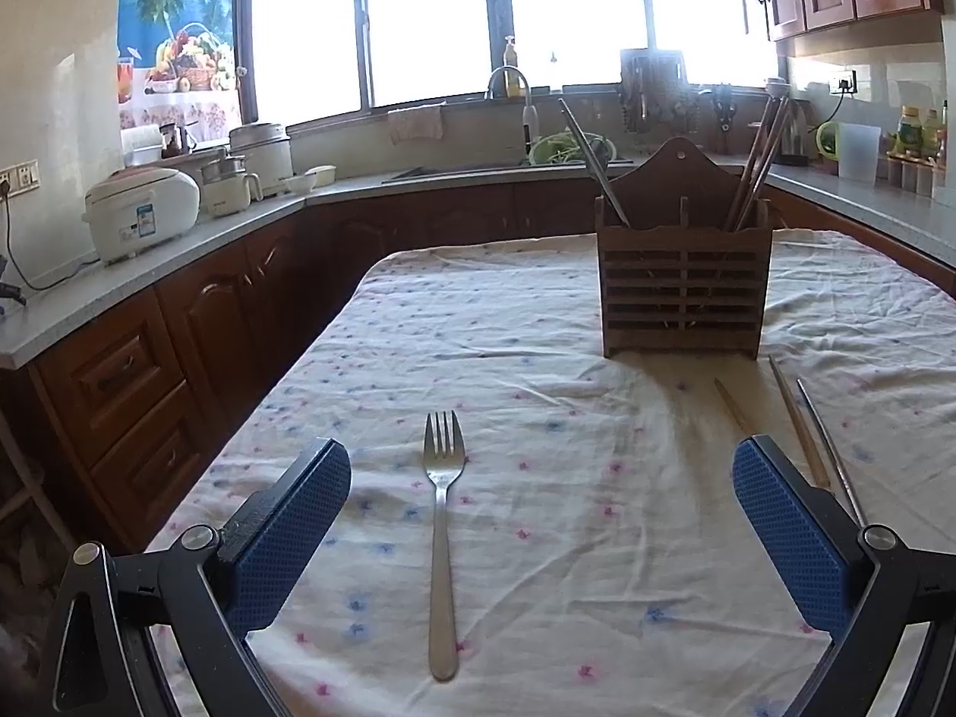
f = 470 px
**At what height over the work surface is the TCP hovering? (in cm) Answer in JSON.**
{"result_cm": 12.3}

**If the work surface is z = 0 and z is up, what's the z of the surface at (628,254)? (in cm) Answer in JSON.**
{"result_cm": 9.0}

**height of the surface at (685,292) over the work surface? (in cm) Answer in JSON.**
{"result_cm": 5.8}

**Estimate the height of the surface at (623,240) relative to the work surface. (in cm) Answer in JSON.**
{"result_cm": 10.3}

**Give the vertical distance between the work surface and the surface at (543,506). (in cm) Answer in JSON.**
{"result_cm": 0.0}

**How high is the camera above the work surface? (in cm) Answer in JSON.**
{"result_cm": 20.6}

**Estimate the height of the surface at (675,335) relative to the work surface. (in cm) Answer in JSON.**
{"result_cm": 1.8}

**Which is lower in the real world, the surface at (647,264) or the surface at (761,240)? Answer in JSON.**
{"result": "surface at (647,264)"}

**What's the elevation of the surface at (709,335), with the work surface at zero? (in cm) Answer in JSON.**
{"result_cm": 1.8}

